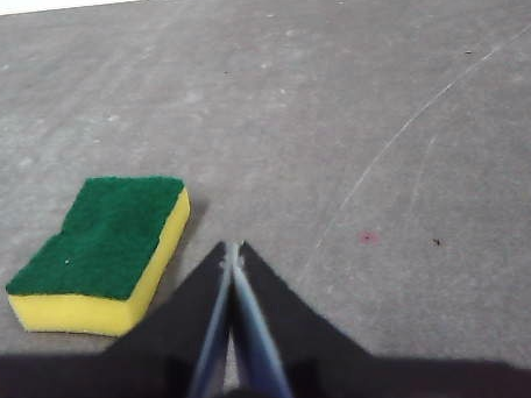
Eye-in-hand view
Q: If the camera pans left, does the sponge leave the frame earlier or later than whatever is at the centre right now?
A: Later
Q: Which side of the frame should the arm head for if it wants to touch the sponge: left or right?
A: Left
